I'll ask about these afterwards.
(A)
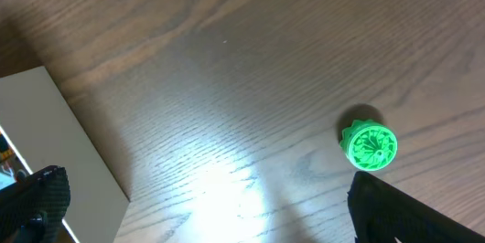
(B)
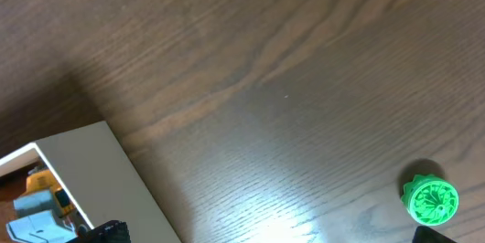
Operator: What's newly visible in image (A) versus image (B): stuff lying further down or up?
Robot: down
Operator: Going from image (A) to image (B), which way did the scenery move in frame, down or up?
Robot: down
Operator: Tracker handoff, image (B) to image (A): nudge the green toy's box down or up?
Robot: up
